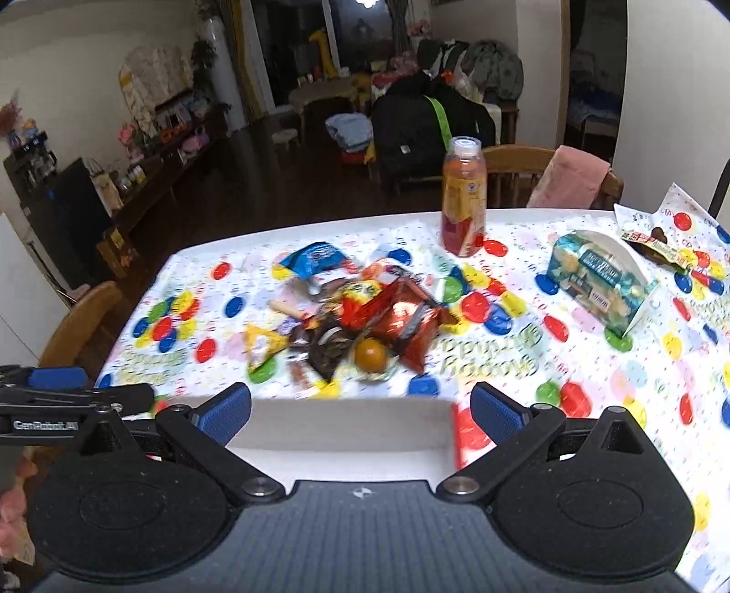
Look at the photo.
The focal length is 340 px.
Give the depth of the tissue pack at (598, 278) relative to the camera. 375 mm.
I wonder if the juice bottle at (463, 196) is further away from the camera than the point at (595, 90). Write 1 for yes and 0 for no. 0
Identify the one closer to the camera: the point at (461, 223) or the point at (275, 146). The point at (461, 223).
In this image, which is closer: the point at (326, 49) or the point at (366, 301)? The point at (366, 301).
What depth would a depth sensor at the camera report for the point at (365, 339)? 408 mm.
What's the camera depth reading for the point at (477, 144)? 414 mm.
